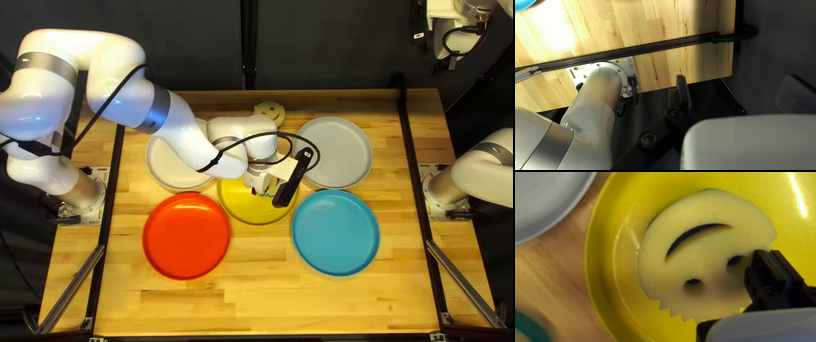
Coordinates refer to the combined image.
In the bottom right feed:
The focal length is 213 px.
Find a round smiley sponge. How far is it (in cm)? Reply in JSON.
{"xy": [704, 248], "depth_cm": 14.7}
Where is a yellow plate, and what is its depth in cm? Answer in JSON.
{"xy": [808, 178], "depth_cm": 17.1}
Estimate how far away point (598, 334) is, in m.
0.223
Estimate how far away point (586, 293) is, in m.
0.202
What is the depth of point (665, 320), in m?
0.217
